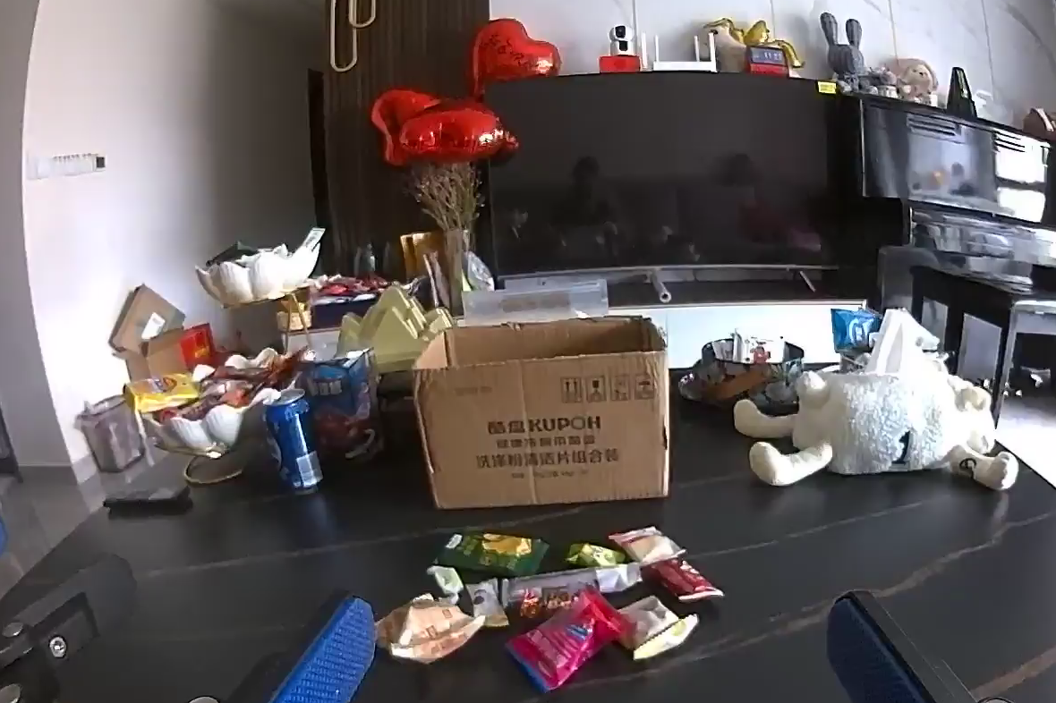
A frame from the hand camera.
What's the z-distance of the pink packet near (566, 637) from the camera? 13.5 in
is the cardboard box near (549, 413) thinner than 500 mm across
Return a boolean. true
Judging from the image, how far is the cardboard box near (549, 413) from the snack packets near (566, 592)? 6.6 in
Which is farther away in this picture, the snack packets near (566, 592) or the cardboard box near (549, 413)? the cardboard box
